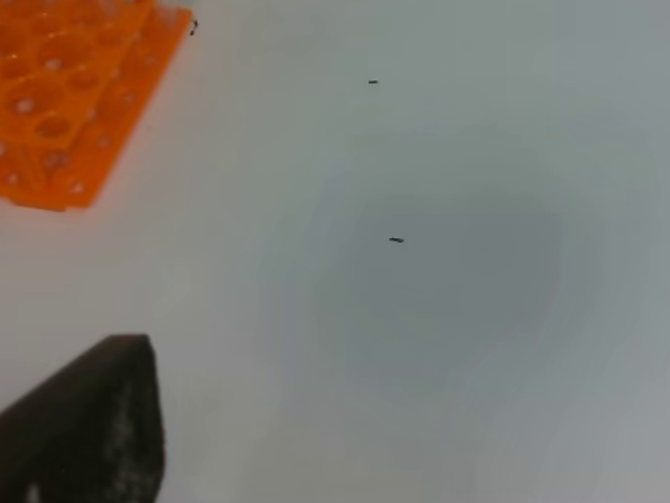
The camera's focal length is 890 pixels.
Centering the tool tip on the rack at pixel (43, 79) calls for a sideways translation of 20 cm to the left.
For the fingertips to be even with the rack at pixel (43, 79), the arm must advance 35 cm.
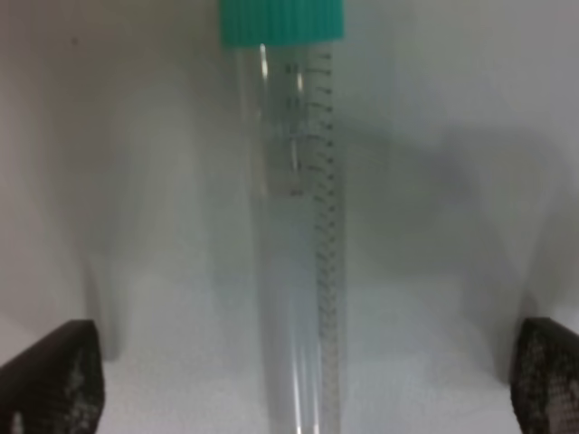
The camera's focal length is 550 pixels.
For the fingertips to be even with the test tube at pixel (295, 227), the arm must advance 2 cm.
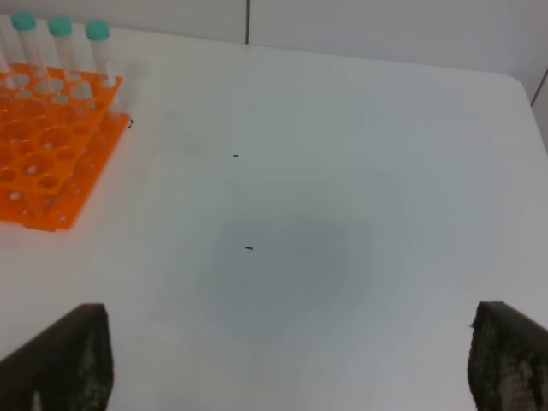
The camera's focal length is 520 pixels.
For the fingertips to be even with the rack at pixel (43, 163), the arm must advance 35 cm.
